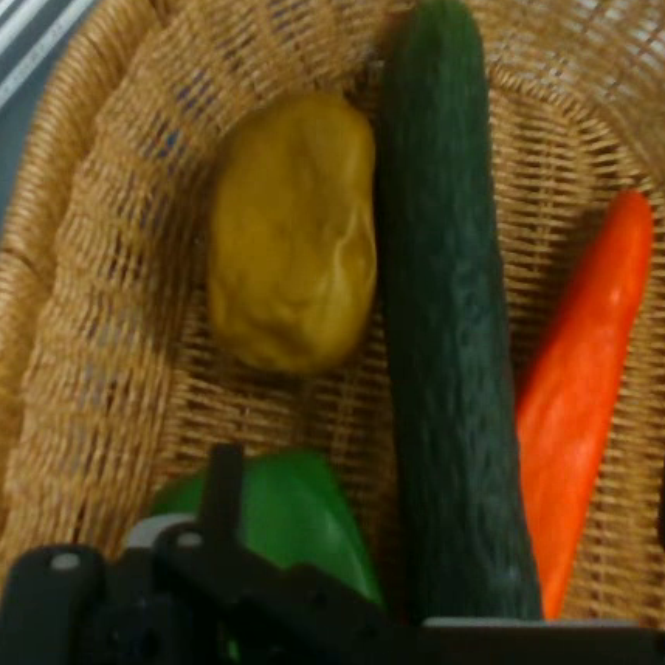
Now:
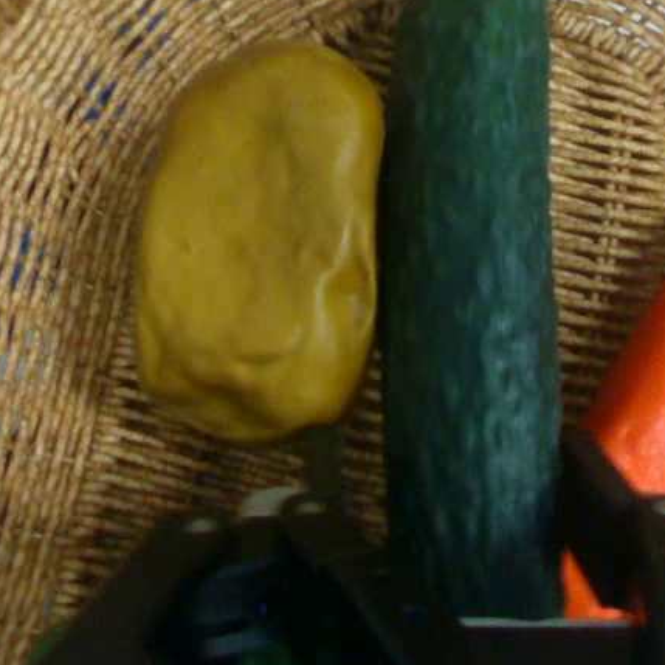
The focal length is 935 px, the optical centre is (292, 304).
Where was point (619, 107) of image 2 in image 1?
[544, 135]
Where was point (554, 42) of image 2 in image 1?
[494, 91]
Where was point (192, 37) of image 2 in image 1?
[231, 98]
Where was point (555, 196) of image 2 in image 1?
[502, 198]
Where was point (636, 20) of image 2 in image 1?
[553, 74]
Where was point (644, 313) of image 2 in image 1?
[571, 279]
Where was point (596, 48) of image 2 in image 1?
[525, 95]
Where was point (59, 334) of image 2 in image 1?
[143, 311]
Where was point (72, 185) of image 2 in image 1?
[148, 204]
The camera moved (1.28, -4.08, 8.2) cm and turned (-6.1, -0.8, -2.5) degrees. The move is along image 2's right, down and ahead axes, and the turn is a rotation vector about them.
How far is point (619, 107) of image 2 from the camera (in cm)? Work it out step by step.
Match in image 1: (544, 135)
Lens distortion: small
With the camera's turn undone = (544, 135) rotated by (6.1, 0.8, 2.5) degrees = (574, 41)
Disparity in y = 41 − 107 = -66 px
Pixels from centre = 41 − 304 = -263 px
Depth = (focal length × move down − pixels from centre × move ahead) ÷ disparity = (935 × (-4.08) − (-263) × 8.2) ÷ (-66) = (-3814.8 − (-2156.6)) ÷ (-66) = -1658.2 ÷ (-66) = 25.1 cm
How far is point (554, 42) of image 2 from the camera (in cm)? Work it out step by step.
Match in image 1: (494, 91)
Lens distortion: small
With the camera's turn undone = (494, 91) rotated by (6.1, 0.8, 2.5) degrees = (526, -8)
Disparity in y = -8 − 42 = -50 px
Pixels from centre = -8 − 304 = -312 px
Depth = (focal length × move down − pixels from centre × move ahead) ÷ disparity = (935 × (-4.08) − (-312) × 8.2) ÷ (-50) = (-3814.8 − (-2558.4)) ÷ (-50) = -1256.4 ÷ (-50) = 25.1 cm
